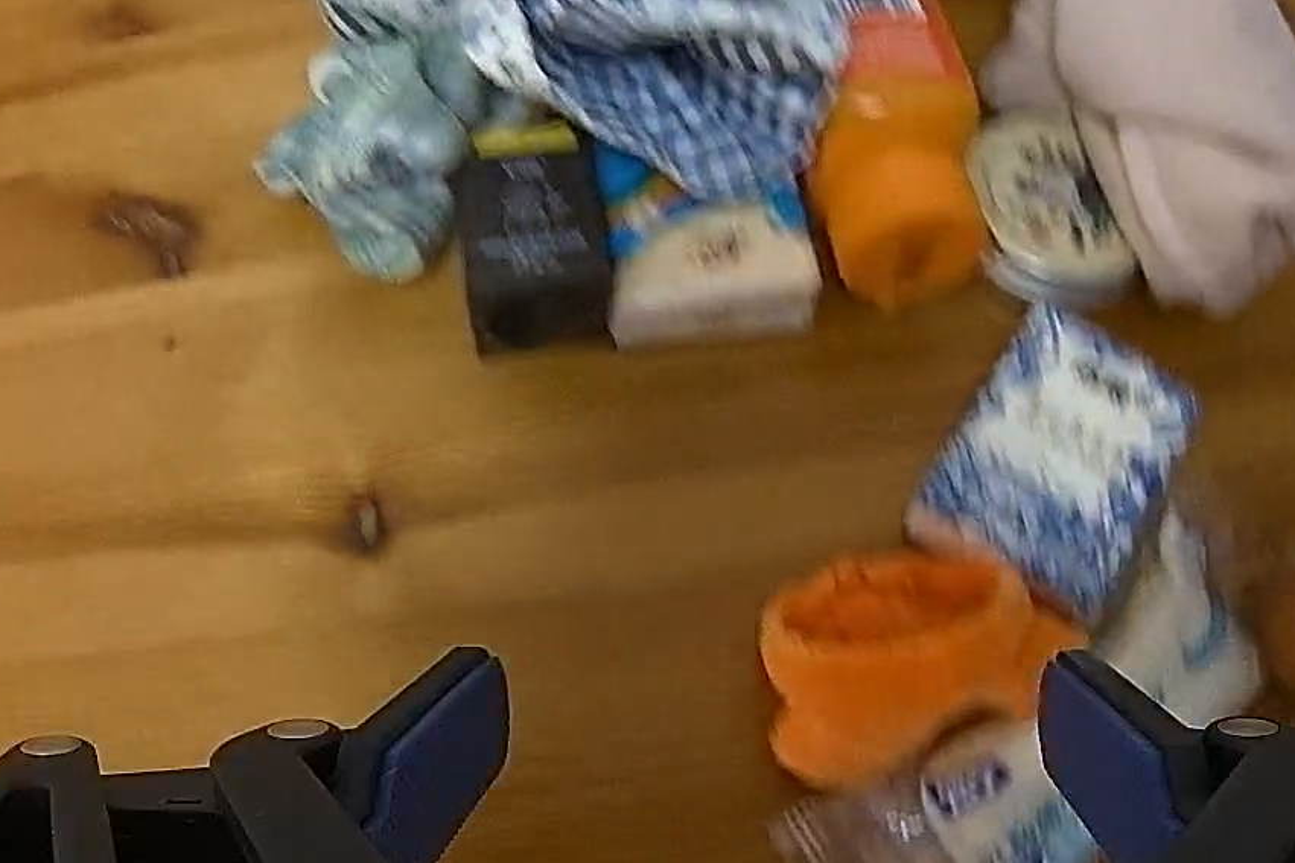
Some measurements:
will need to grip the sock near column 884, row 659, how wide is it
Answer:
61 millimeters.
So which is further, the sock near column 884, row 659 or the bottle near column 892, row 133?
Answer:
The bottle.
